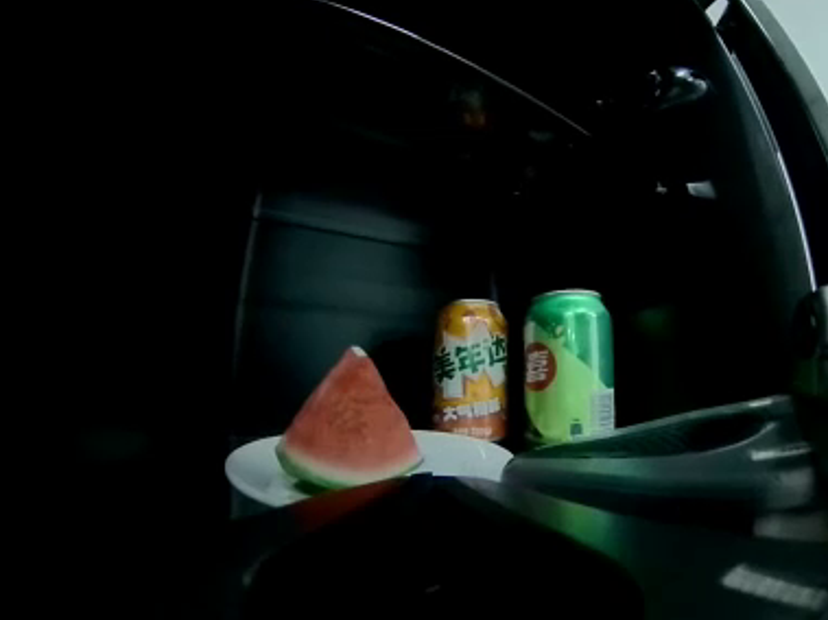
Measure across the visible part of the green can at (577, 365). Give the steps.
Physical span ≈ 6.0 cm
Edge pixels: (525, 365), (612, 365)
Span in pixels = 612 - 525 = 87 px
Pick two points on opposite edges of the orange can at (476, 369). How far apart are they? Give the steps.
Physical span ≈ 5.5 cm
Edge pixels: (433, 368), (505, 370)
Span in pixels = sqrt((505 - 433)^2 + (370 - 368)^2) = 72 px
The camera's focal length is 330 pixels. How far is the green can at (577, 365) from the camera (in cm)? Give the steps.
Distance = focal length * physical span / span in pixels = 330 * 6.0 / 87 = 22.8 cm
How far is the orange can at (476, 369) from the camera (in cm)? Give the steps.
Distance = focal length * physical span / span in pixels = 330 * 5.5 / 72 = 25.2 cm
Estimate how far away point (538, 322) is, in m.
0.223
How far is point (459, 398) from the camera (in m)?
0.238
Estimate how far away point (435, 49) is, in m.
0.126
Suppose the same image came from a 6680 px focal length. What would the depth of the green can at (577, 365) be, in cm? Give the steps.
Distance = focal length * physical span / span in pixels = 6680 * 6.0 / 87 = 460.7 cm
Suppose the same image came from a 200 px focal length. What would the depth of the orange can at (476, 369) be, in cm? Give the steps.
Distance = focal length * physical span / span in pixels = 200 * 5.5 / 72 = 15.3 cm
